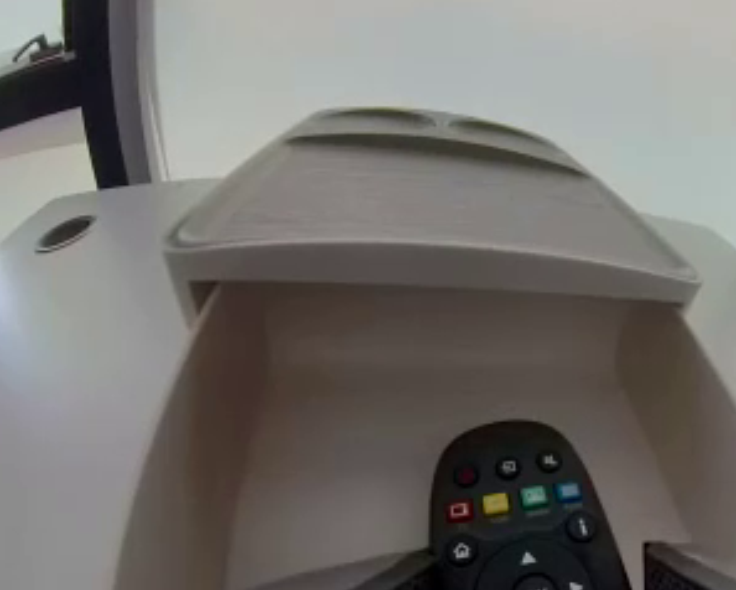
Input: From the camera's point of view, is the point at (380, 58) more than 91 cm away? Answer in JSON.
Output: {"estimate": false}
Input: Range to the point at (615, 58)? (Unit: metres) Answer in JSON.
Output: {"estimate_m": 0.594}
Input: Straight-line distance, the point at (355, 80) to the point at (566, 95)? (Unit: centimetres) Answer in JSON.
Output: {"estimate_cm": 39.8}
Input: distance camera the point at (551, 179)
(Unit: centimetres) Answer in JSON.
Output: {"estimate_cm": 19.5}
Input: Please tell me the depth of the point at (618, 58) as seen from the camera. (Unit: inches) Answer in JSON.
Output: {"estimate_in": 23.3}
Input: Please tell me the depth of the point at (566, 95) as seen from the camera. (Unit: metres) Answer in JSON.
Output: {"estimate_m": 0.654}
